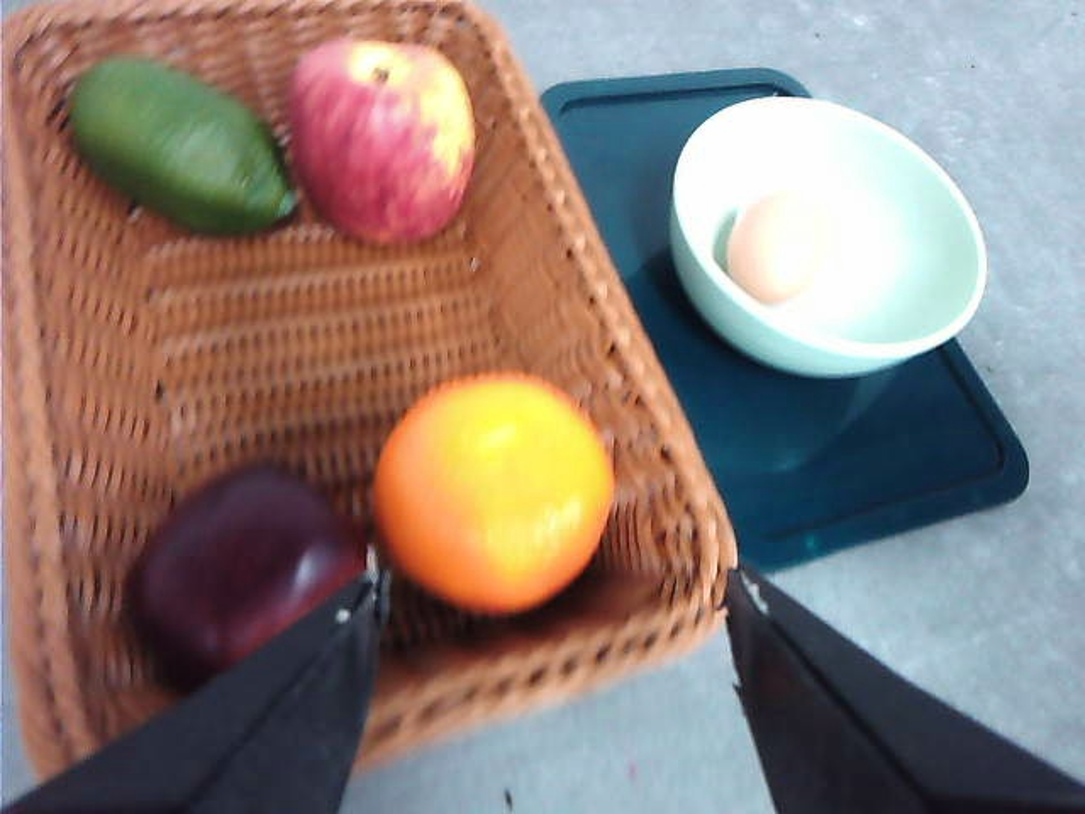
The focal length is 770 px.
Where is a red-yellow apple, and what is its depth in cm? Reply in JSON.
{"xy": [382, 119], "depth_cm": 27.7}
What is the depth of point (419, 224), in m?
0.31
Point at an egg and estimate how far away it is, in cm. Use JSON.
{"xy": [777, 245], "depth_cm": 37.3}
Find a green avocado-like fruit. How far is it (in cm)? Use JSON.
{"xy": [166, 139], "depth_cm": 27.7}
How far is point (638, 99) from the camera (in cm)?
42.3
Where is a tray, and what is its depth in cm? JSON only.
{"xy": [823, 467], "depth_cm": 33.9}
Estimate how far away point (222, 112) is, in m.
0.29
